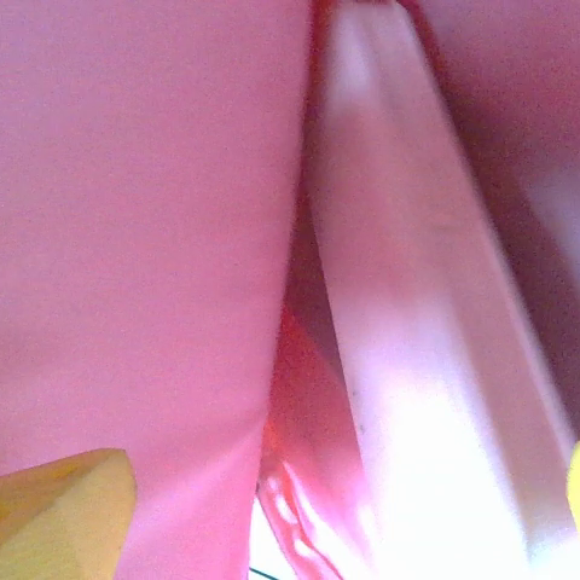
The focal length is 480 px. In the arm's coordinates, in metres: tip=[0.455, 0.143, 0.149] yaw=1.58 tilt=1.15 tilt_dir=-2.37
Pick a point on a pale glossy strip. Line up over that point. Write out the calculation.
Pale glossy strip: at (435, 363)
Going straight down, the gripper lands at: (448, 462)
Gap right in the image ~ 0.002 m
Gap up in the image ~ 0.022 m
Image right, in the arm's axes = (cos(yaw), sin(yaw)) = (cos(1.58), sin(1.58)) = (-0.009, 1.000)
Image up, in the arm's axes = (-sin(yaw), cos(yaw)) = (-1.000, -0.009)
Move = gap right * image right + gap up * image up = 0.002 * (-0.009, 1.000) + 0.022 * (-1.000, -0.009) = (-0.022, 0.002) m
New position = tip + move = (0.455, 0.143) + (-0.022, 0.002) = (0.433, 0.145) m
Length of the move = sqrt((-0.022)**2 + 0.002**2) = 0.022 m
Lined up before moving (within 0.02 m)? 0.022 >= 0.02, so no
